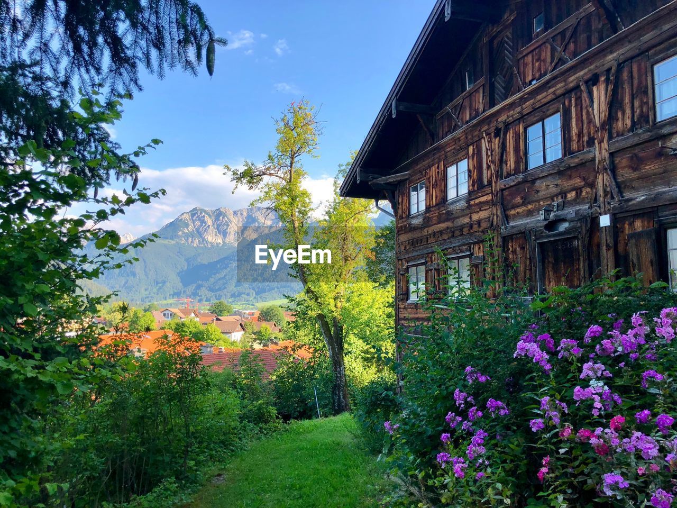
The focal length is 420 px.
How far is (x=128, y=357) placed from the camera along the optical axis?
3131 millimetres

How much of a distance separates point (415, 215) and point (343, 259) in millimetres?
9539

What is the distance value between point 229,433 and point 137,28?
1143cm

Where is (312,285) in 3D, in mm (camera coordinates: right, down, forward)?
(-1224, 1502, 19875)

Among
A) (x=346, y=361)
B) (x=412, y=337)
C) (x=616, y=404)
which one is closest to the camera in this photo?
(x=616, y=404)

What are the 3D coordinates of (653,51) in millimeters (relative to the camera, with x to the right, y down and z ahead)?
(4474, -2881, 5914)

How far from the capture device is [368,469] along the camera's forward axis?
7.91 m

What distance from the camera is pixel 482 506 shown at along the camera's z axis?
9.41ft

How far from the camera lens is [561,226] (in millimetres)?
7273

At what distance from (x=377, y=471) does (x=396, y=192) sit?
8373mm

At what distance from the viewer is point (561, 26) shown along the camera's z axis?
743 cm

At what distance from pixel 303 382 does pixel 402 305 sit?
11.2 meters

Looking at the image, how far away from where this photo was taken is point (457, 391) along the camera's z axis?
3.44 m

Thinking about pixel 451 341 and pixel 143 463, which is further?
pixel 143 463

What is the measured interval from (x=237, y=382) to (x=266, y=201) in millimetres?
8247

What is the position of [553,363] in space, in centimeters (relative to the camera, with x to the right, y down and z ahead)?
(164, 84, 318)

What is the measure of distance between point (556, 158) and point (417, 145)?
5243mm

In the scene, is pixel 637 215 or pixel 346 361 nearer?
pixel 637 215

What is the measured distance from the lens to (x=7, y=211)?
8.32ft

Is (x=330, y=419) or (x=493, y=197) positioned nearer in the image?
(x=493, y=197)

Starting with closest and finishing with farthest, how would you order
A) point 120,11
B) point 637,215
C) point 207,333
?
point 120,11, point 637,215, point 207,333

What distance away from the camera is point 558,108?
744cm

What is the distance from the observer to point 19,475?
8.40 ft
